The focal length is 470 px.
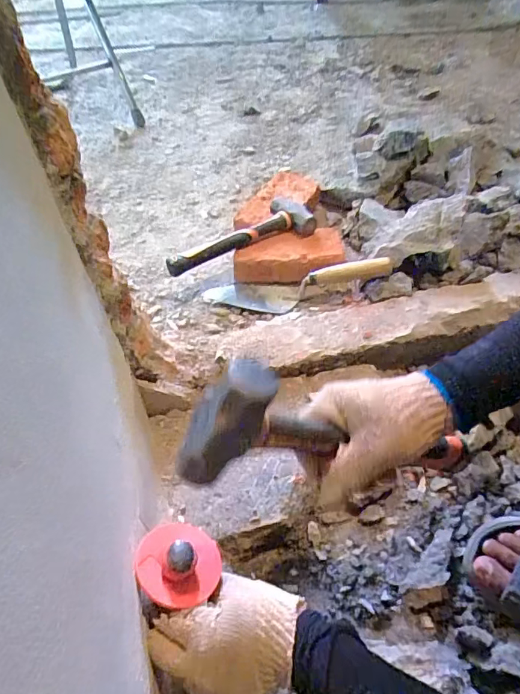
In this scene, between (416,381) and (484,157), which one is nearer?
(416,381)

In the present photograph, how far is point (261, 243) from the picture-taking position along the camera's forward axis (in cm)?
86.6

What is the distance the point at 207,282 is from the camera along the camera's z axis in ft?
2.914

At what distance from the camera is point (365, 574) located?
0.585 m

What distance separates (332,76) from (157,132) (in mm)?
685

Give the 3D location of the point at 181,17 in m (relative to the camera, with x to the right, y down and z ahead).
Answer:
(-0.343, -1.456, 2.063)

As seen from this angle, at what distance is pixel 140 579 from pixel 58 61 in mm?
1948

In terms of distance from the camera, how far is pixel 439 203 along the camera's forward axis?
0.791 meters

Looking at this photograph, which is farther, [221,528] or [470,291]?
[470,291]

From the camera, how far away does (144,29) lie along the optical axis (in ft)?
6.211

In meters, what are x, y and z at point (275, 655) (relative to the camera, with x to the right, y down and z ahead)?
(0.014, 0.258, 0.400)

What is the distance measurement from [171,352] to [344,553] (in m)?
0.365

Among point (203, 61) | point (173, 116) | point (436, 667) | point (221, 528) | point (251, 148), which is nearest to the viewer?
point (436, 667)

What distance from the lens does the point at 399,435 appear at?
1.200ft

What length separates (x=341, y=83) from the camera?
1545mm

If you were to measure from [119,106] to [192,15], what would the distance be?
98.8 centimetres

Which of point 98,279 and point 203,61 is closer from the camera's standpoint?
point 98,279

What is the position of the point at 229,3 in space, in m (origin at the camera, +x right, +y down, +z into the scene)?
(-0.143, -1.613, 2.185)

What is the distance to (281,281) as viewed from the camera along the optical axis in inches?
34.06

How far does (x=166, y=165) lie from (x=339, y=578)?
3.358 feet

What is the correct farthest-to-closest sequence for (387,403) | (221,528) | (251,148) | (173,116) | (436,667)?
(173,116)
(251,148)
(221,528)
(436,667)
(387,403)

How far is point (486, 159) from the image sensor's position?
95.0 centimetres

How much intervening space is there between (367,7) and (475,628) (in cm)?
223.7
